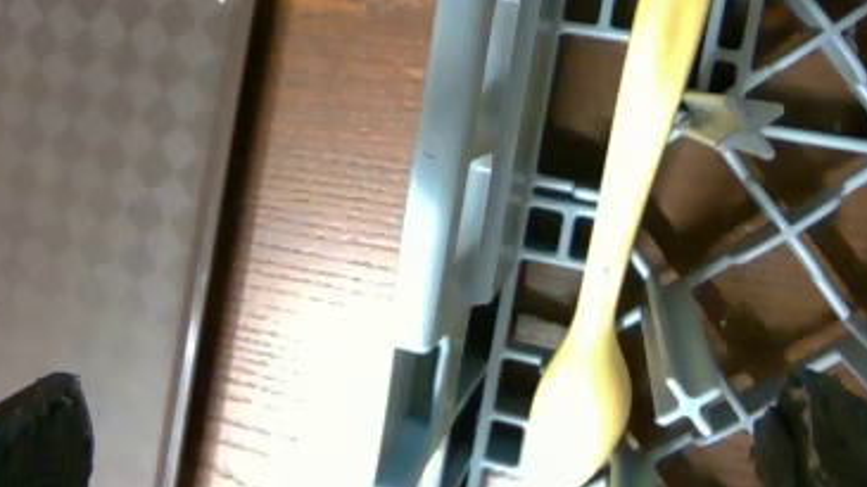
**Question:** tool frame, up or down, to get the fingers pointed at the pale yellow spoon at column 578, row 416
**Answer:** Go down.

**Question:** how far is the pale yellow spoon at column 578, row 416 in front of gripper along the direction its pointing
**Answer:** 0.090 metres forward.

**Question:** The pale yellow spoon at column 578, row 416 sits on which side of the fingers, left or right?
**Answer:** Right, as far as I can tell.

